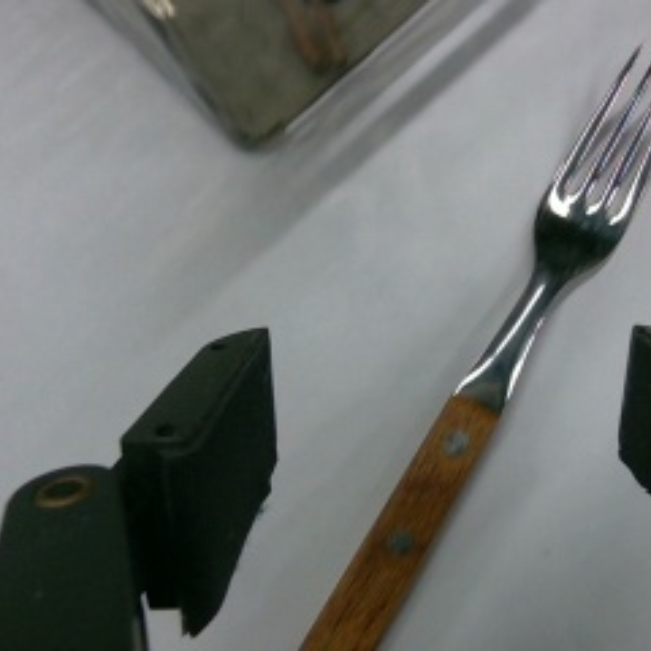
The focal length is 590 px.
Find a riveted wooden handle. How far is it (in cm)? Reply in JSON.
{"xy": [351, 625], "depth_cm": 13.6}
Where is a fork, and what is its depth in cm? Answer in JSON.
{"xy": [595, 191], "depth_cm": 16.4}
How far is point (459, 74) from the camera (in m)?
0.176
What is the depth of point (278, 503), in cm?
15.1
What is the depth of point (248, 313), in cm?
16.4
